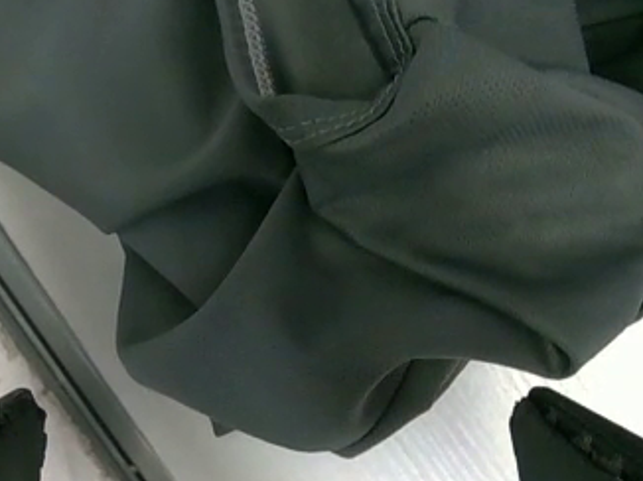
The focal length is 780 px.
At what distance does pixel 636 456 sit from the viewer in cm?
10.5

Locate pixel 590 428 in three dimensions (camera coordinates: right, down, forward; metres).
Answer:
(0.041, 0.029, 0.117)

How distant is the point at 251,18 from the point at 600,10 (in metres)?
0.10

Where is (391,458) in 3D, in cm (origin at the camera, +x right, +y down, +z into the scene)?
(2.3, 7.2, 25.5)

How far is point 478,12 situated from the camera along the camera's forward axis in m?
0.18

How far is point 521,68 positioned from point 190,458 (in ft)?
0.56

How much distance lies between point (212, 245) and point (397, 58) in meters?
0.07

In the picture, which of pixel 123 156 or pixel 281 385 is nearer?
pixel 281 385

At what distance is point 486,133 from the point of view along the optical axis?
0.17m

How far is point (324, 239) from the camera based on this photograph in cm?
18.4

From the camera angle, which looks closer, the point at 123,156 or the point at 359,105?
the point at 359,105

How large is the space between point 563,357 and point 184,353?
0.298 feet

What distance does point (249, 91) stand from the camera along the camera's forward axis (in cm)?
17.0

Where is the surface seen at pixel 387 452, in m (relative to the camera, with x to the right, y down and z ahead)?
(0.022, 0.070, 0.255)

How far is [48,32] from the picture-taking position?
226 mm

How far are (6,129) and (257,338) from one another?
111 mm

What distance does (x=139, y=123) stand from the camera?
0.681 ft

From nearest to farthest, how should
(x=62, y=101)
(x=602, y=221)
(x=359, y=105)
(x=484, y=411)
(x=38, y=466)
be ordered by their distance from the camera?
(x=38, y=466)
(x=359, y=105)
(x=602, y=221)
(x=62, y=101)
(x=484, y=411)

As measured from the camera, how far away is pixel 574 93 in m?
0.18

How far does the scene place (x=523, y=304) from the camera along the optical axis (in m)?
0.18

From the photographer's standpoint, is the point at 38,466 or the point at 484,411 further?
the point at 484,411

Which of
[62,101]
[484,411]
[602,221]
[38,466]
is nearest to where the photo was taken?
[38,466]

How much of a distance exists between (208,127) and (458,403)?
121mm
